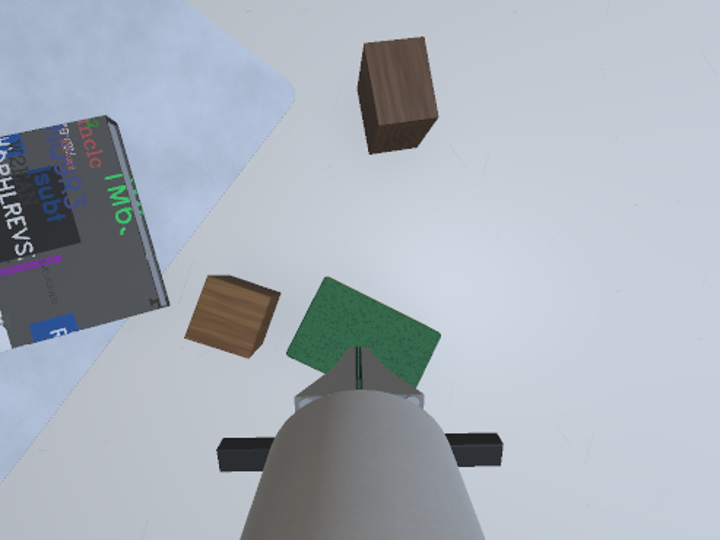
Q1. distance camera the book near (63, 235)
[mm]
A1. The depth is 202 millimeters.

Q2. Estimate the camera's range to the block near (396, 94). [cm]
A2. It's 19.2 centimeters away.

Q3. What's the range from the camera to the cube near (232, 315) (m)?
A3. 0.186 meters, roughly.

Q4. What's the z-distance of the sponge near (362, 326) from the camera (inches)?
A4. The camera is 8.2 inches from the sponge near (362, 326).

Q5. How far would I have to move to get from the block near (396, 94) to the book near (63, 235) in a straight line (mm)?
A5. It's about 246 millimeters.

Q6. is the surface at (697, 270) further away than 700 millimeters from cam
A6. No.

